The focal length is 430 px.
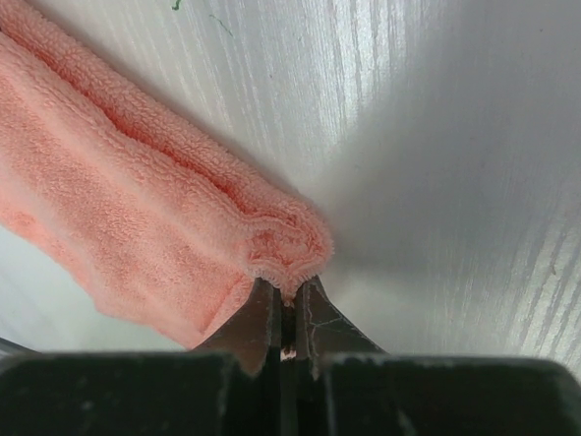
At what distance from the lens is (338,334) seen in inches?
3.37

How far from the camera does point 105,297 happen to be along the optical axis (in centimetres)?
19.6

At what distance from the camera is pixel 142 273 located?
0.581 ft

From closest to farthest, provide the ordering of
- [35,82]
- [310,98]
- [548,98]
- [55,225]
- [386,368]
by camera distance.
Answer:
[386,368], [548,98], [310,98], [35,82], [55,225]

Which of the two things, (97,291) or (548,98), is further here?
(97,291)

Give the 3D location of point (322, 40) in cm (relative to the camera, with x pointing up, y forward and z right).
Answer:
(4.1, 10.0, 0.8)

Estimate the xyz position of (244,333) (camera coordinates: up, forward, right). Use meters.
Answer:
(-0.023, 0.086, -0.009)

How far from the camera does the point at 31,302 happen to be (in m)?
0.329

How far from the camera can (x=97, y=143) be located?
0.139 m

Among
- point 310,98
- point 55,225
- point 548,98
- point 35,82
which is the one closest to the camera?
point 548,98

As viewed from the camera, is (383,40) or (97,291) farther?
(97,291)

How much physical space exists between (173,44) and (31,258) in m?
0.209

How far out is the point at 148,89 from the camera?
0.133 m

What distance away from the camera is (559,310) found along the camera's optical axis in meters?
0.122

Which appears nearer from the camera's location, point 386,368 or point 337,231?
point 386,368

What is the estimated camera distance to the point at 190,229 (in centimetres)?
14.7

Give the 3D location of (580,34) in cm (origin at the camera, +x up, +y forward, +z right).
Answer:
(3.4, 7.9, 5.4)

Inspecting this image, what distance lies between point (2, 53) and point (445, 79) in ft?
0.436

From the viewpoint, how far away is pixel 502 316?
133 millimetres

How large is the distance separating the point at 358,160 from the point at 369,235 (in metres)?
0.028

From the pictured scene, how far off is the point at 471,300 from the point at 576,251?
3.6 cm

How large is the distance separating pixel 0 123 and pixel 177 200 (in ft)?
0.236

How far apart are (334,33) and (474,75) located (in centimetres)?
3.2
